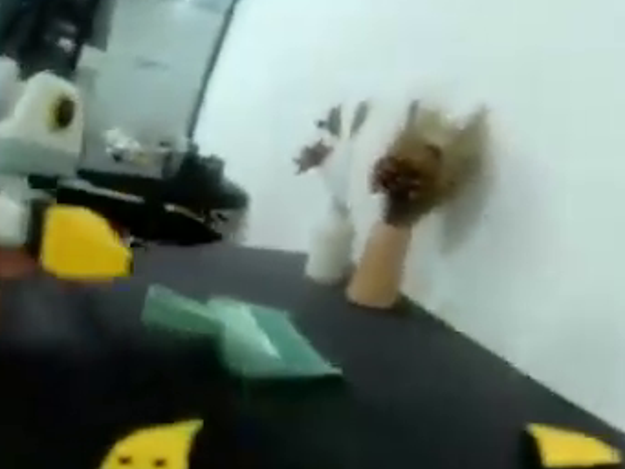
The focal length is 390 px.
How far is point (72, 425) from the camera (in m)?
0.195
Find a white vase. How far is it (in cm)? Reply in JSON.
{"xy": [332, 242], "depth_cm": 68.4}
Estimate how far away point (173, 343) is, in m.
0.353
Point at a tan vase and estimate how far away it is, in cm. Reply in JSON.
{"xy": [376, 284], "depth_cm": 62.0}
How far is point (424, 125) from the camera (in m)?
0.675
